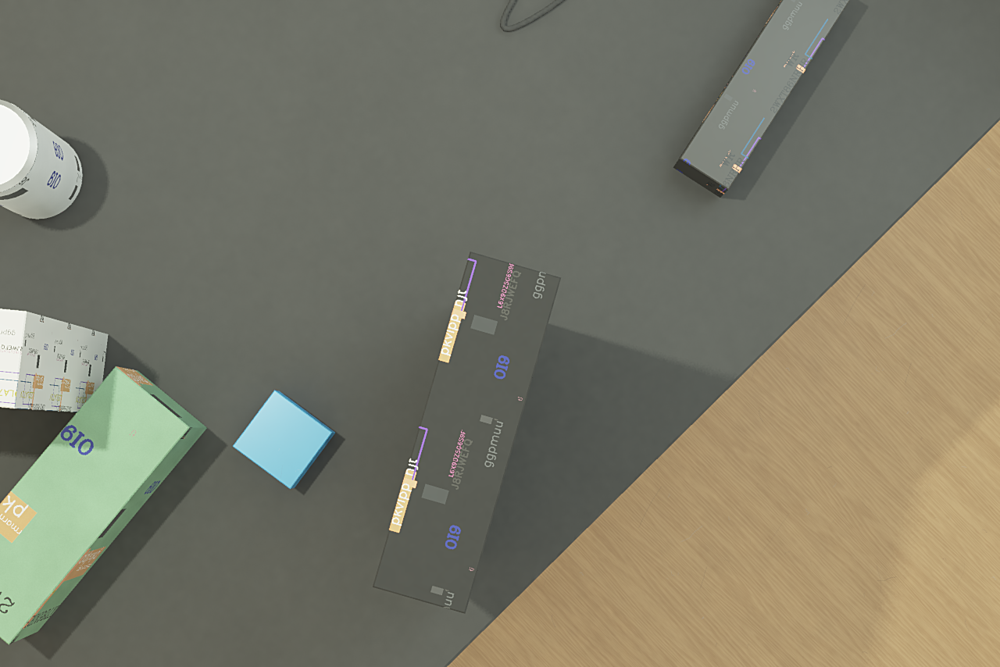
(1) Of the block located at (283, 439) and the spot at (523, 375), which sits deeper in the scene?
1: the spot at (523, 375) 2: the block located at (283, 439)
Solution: 2
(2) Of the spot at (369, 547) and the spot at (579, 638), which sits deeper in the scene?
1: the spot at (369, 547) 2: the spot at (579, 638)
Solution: 2
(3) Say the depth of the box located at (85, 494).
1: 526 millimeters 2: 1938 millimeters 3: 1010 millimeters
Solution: 3
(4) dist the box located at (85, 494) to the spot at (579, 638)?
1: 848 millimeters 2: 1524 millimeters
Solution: 1
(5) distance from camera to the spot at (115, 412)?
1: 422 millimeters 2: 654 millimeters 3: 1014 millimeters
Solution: 3
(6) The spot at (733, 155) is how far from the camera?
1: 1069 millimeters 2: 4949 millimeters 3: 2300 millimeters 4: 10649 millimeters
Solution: 1
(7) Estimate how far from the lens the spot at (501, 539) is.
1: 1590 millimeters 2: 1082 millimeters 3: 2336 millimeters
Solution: 2
